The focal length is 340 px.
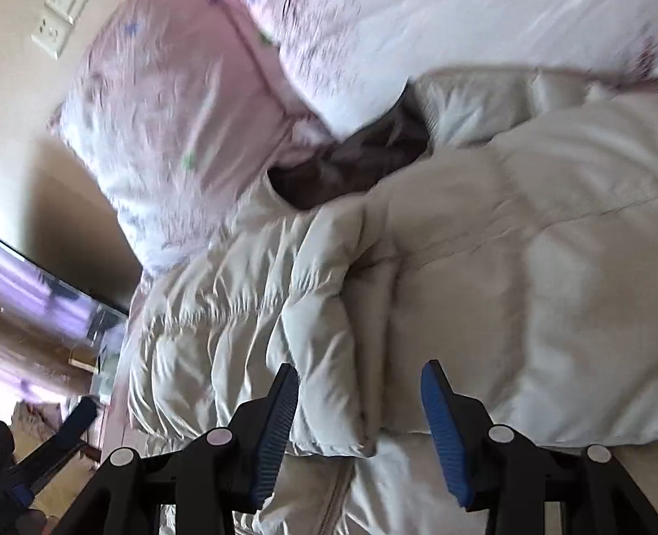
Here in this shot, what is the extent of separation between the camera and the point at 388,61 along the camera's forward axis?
222 millimetres

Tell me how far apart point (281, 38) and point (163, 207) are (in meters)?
0.277

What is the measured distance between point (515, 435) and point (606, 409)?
0.065 metres

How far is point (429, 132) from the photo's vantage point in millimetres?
226

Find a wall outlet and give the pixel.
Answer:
(62, 9)

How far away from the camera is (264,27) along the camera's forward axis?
259 mm

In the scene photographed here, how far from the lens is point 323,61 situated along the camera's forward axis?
0.826 ft

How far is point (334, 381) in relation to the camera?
137 mm

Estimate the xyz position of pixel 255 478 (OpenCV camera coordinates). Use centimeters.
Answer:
(-1.8, 4.8, 6.6)

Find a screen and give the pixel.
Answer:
(46, 285)

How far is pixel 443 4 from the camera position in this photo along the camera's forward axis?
0.542 feet

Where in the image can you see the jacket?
(553, 285)

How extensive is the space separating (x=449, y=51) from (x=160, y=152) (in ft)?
1.148

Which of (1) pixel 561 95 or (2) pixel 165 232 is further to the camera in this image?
(2) pixel 165 232

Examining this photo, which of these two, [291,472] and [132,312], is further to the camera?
[132,312]

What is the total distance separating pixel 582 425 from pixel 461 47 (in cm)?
23.4

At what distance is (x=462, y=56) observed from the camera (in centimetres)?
19.0

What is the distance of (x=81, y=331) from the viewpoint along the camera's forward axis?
1802 millimetres

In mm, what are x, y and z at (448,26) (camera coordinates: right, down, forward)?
(76, -166, 177)

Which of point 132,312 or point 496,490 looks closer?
point 496,490
